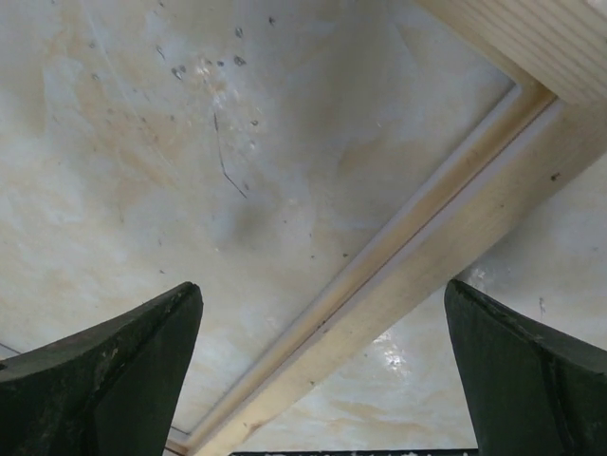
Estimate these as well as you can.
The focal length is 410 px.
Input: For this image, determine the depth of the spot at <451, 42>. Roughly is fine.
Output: 10 cm
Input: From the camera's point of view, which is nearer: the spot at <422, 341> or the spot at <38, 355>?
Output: the spot at <38, 355>
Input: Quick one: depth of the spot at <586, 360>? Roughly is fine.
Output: 7 cm
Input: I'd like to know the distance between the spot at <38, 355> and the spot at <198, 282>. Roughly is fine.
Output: 10 cm
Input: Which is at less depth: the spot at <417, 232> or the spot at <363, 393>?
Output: the spot at <417, 232>
